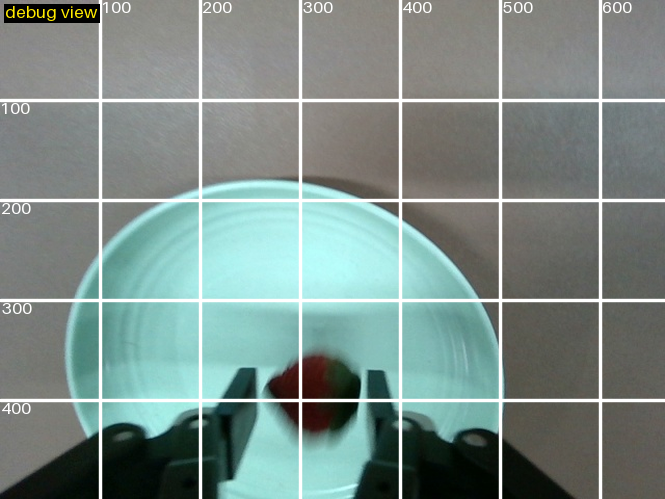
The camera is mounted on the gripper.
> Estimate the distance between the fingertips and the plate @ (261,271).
roughly 6.4 cm
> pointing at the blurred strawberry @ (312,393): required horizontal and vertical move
0.1 cm to the right and 0.6 cm up, then it's aligned.
